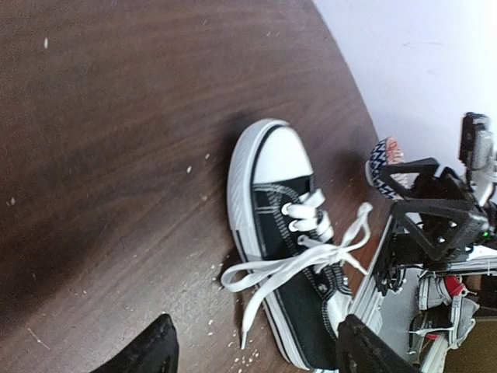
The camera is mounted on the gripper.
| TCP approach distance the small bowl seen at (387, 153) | 30.8 cm |
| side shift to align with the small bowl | right: 20.5 cm |
